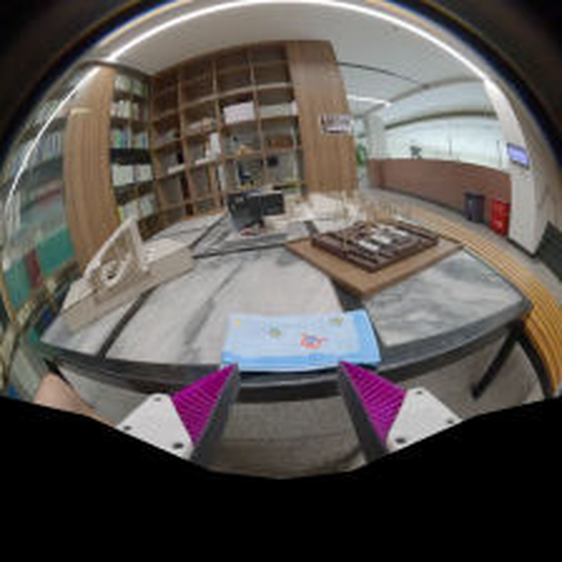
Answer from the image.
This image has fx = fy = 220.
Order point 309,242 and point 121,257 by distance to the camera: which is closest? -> point 121,257
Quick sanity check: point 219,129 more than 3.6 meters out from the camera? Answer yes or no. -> no
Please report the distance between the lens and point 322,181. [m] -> about 2.67 meters
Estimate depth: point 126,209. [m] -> about 2.02 meters
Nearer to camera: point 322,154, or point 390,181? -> point 322,154
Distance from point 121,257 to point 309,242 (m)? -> about 0.69 meters
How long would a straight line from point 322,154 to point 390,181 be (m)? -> about 4.56 meters
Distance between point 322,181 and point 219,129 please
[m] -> about 1.65 meters
